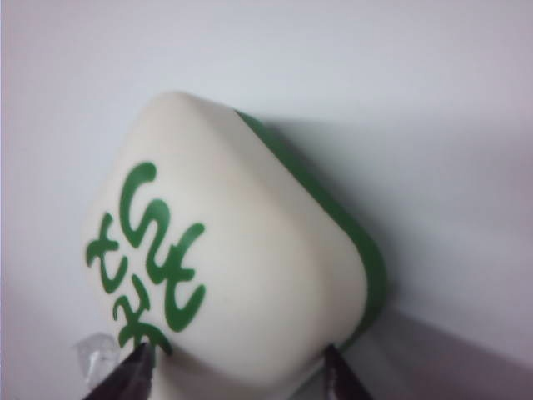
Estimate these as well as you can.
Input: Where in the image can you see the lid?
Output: I can't see the lid here.
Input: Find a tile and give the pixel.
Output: (250, 250)
